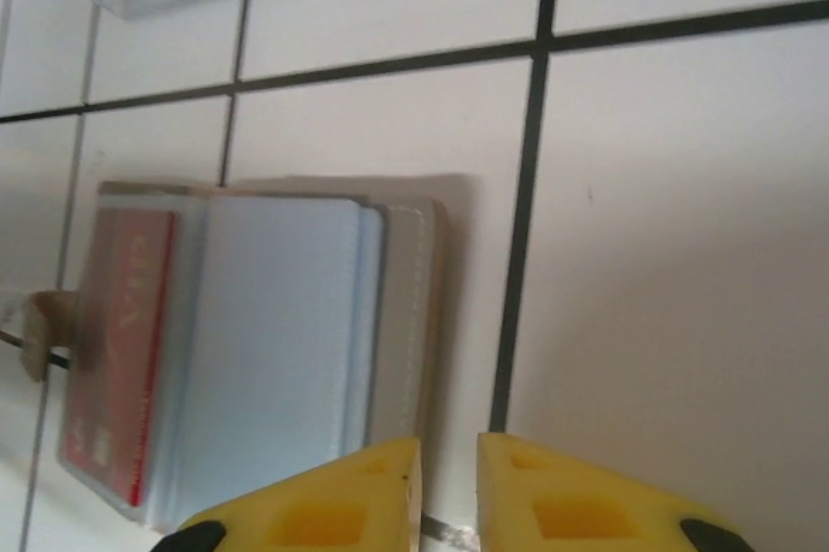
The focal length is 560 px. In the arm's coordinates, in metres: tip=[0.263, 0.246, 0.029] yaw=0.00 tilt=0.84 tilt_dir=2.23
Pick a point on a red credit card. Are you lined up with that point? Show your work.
Red credit card: pixel (128, 269)
Where the gripper would land if lowered vertically: (503, 447)
Error right in the image ≈ -0.124 m
Error up in the image ≈ 0.046 m
Image right, in the arm's axes = (cos(yaw), sin(yaw)) = (cos(0.00), sin(0.00)) = (1.000, 0.000)
Image up, in the arm's axes = (-sin(yaw), cos(yaw)) = (0.000, 1.000)
Move = error right · image right + error up · image up = -0.124 · (1.000, 0.000) + 0.046 · (0.000, 1.000) = (-0.124, 0.046) m
Goal = tip + move = (0.263, 0.246) + (-0.124, 0.046) = (0.139, 0.292) m
Distance to move = √((-0.124)² + 0.046²) = 0.132 m
Lined up (within 0.02 m)? 0.132 ≥ 0.02, so no
